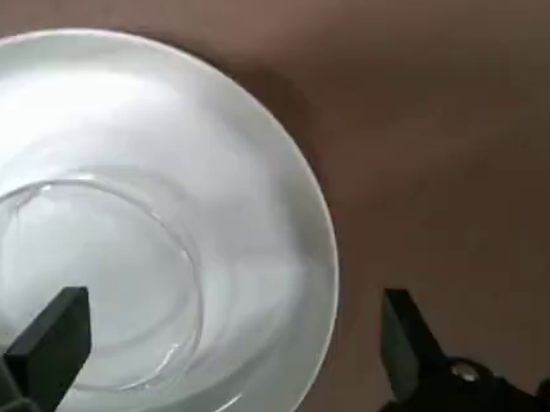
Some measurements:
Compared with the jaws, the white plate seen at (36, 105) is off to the left.
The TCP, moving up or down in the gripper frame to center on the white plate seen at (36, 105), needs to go 2.3in up.
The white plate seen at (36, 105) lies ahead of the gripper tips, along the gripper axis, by 1.2in.
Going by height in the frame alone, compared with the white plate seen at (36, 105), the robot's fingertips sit lower.
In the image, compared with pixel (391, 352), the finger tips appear higher.
